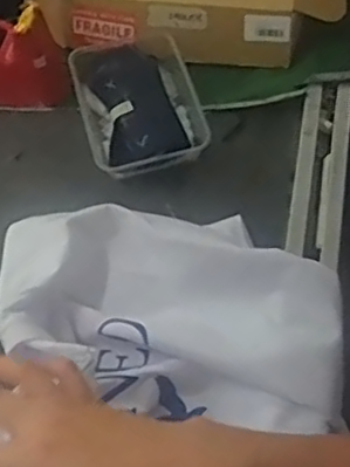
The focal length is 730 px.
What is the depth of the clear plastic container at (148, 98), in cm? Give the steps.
Endpoints: (123, 43), (158, 170)
True size ≈ 14.3 cm
Apparent size = √((158 − 123)² + (170 − 43)²) = 132 px
Depth = focal length × true size / apparent size = 730 × 14.3 / 132 = 79.1 cm
